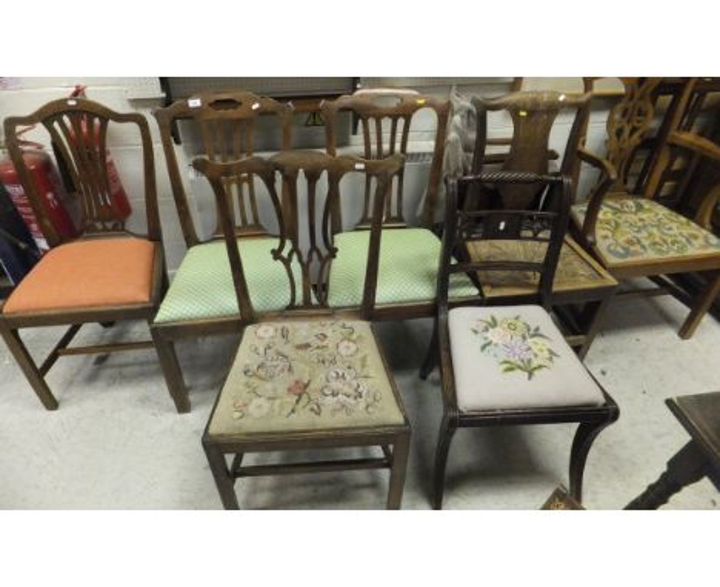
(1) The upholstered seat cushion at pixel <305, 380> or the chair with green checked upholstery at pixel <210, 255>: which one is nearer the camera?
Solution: upholstered seat cushion
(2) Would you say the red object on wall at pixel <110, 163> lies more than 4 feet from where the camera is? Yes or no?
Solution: Yes
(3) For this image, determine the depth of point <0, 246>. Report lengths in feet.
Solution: 6.3
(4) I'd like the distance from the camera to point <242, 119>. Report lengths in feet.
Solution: 5.3
